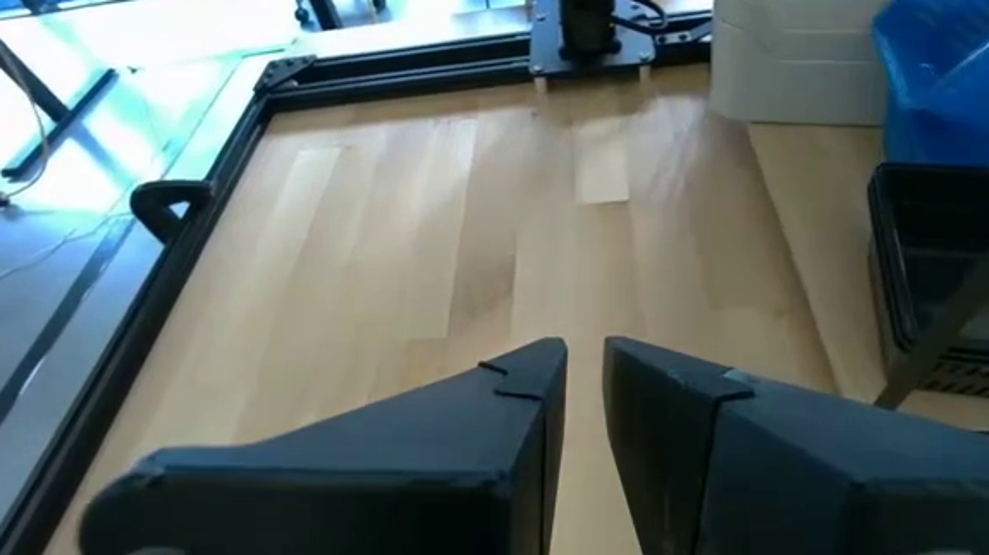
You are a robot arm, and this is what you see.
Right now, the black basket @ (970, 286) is 16.9 cm from the gripper tips.
